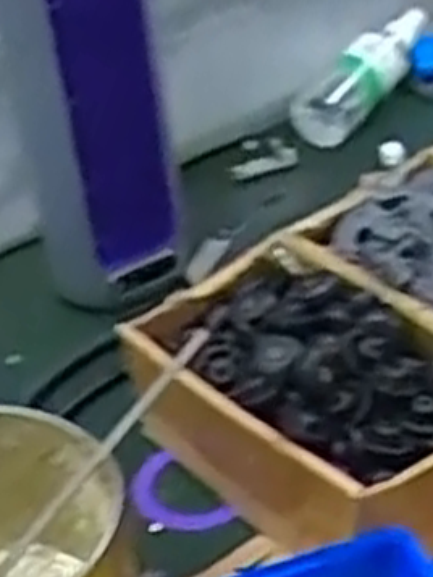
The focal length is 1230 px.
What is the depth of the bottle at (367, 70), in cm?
89.2
